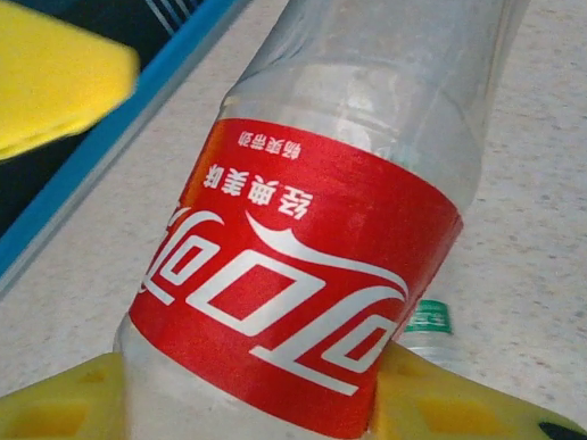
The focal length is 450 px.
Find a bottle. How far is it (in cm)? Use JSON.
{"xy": [314, 224], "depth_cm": 7.2}
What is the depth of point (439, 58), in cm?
7.7
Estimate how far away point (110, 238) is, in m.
0.48
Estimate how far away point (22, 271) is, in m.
0.53
